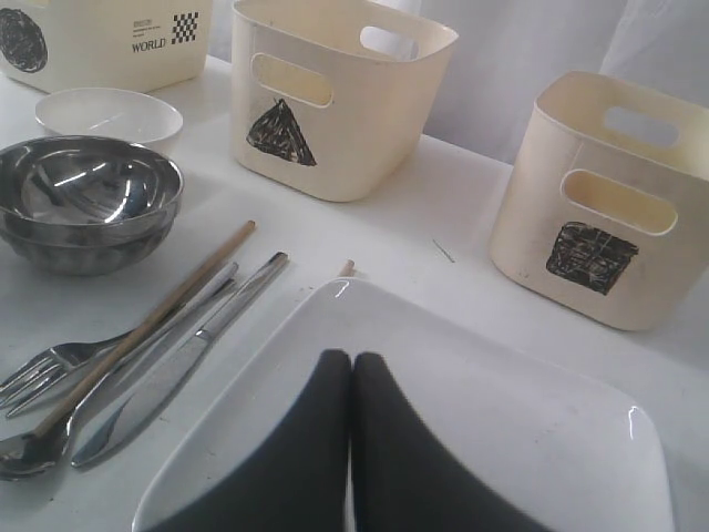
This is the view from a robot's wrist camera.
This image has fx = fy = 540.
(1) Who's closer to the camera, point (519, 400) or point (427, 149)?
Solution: point (519, 400)
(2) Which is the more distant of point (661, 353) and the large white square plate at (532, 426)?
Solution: point (661, 353)
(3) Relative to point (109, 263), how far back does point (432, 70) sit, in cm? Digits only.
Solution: 18.5
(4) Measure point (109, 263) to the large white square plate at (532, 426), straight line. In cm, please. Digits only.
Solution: 29.0
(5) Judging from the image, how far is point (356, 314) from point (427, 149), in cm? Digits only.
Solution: 35.2
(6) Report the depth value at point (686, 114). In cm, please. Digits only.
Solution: 56.7
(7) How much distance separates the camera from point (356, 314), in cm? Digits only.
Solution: 40.2
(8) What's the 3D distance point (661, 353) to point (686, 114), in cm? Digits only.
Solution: 27.2
